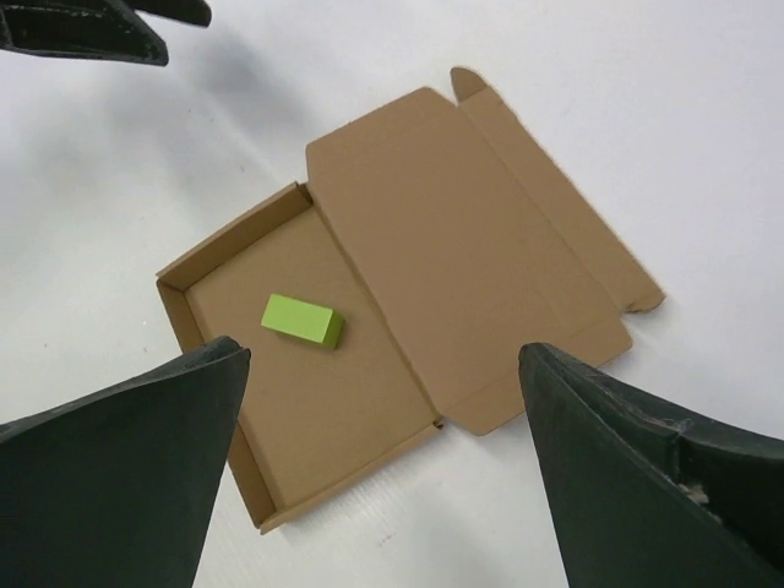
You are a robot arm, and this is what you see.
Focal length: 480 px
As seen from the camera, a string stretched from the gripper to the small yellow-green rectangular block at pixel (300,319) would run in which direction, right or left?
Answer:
Left.
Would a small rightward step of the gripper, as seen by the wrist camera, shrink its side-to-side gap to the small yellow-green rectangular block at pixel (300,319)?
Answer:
No.
